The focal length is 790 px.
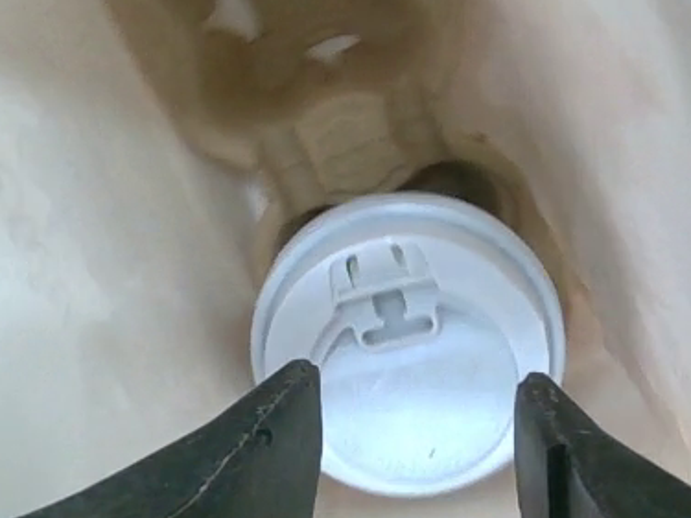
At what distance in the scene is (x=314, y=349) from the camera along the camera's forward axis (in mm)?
177

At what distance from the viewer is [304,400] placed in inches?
5.39

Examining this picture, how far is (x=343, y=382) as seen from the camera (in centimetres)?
17.7

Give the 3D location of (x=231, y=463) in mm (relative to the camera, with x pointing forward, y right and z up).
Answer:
(96, -13, -25)

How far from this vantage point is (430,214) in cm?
17.2

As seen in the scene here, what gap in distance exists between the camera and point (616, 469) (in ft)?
0.29

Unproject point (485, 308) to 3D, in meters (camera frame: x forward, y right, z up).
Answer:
(0.173, 0.031, -0.011)

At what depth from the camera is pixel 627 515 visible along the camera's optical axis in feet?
0.25

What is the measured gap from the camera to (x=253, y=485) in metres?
0.10

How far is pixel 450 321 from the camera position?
174 millimetres

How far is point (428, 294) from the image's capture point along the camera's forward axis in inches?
6.83
